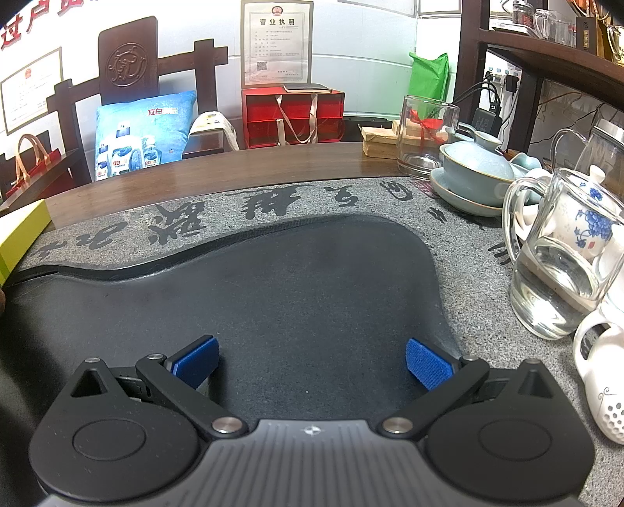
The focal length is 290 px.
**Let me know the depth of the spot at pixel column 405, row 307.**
0.173m.

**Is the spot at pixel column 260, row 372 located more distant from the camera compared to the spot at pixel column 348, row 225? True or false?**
False.

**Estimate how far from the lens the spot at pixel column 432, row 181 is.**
0.282m.

